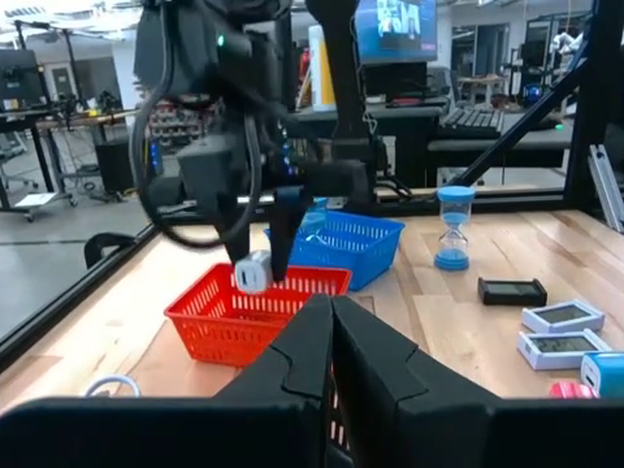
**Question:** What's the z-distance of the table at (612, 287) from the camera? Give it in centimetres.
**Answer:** 48.6 cm

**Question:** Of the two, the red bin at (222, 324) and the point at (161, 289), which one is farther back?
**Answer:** the point at (161, 289)

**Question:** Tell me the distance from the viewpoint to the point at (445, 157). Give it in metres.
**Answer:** 1.031 m

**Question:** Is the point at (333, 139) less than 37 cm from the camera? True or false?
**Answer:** false

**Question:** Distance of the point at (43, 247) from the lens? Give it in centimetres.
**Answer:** 270.9 cm

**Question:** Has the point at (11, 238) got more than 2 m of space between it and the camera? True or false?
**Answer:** true

